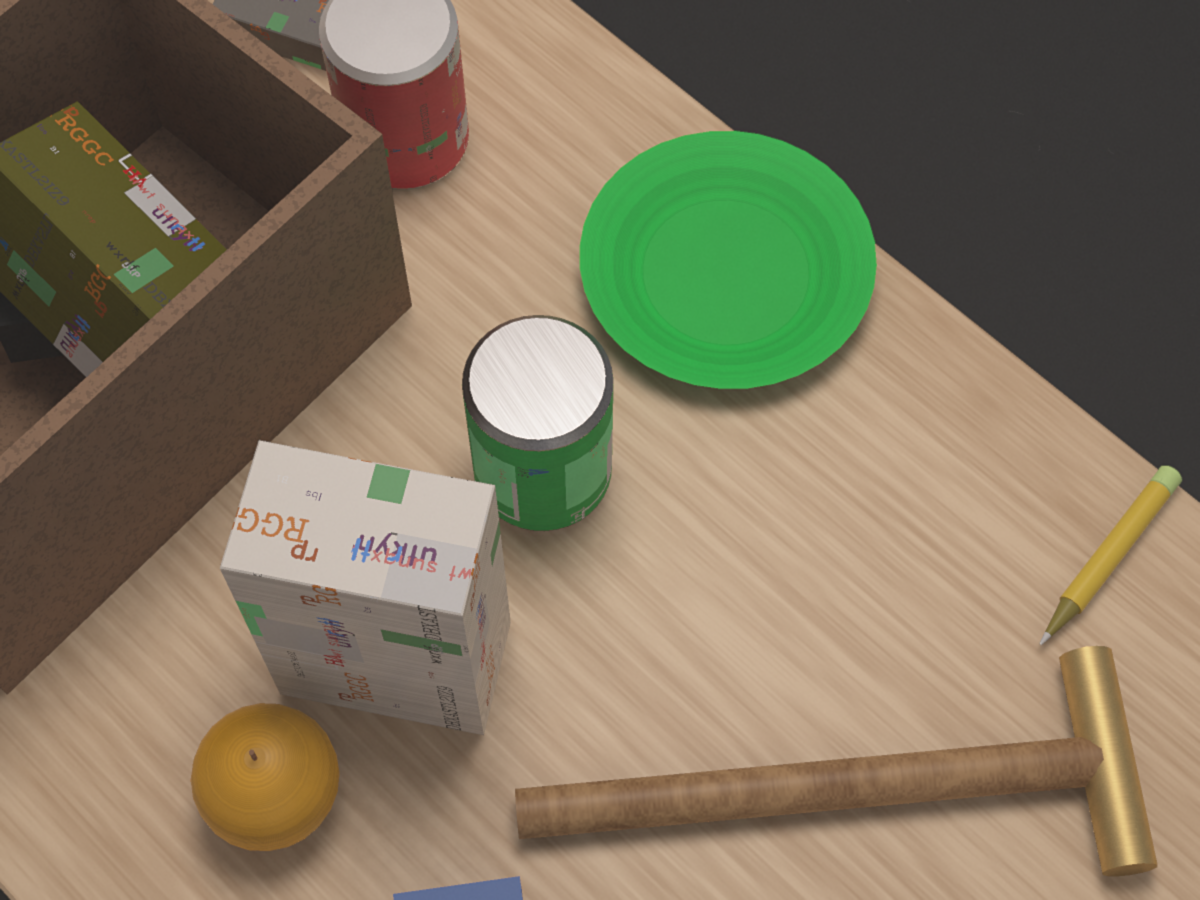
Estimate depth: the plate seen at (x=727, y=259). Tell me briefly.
Looks like 1.101 m.
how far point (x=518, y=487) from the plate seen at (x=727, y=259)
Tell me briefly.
Approximately 0.206 m.
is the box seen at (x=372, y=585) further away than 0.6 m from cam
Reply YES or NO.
YES.
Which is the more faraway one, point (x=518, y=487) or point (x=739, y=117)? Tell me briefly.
The farther one is point (x=739, y=117).
